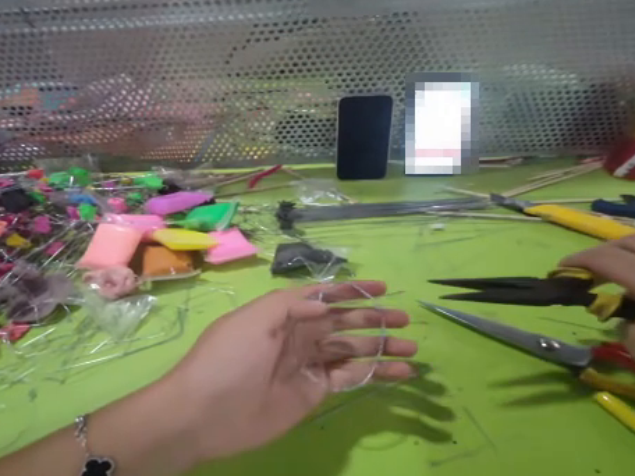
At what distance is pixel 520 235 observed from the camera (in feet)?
1.674

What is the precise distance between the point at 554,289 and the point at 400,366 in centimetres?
11.2

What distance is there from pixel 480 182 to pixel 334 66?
50.8 centimetres

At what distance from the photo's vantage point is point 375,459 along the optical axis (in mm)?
273

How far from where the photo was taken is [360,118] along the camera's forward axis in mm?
590

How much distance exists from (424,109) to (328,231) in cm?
27.7

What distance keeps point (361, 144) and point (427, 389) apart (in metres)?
0.421

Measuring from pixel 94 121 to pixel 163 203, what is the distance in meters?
0.506

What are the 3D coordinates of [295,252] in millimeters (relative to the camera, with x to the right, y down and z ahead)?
(-23, 18, 426)

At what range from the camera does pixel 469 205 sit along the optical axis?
1.870ft

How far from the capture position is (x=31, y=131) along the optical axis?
2.289ft

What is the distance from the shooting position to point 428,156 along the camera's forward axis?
0.632 metres

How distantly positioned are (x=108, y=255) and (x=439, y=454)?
0.352m

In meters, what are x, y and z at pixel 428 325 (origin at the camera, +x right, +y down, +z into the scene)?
(0.090, 0.097, 0.379)

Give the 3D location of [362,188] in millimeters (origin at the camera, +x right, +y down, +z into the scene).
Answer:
(57, -90, 612)

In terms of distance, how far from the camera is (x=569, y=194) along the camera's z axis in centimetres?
58.9

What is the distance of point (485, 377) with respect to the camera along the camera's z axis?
0.333 m

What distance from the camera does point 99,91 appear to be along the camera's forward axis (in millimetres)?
855
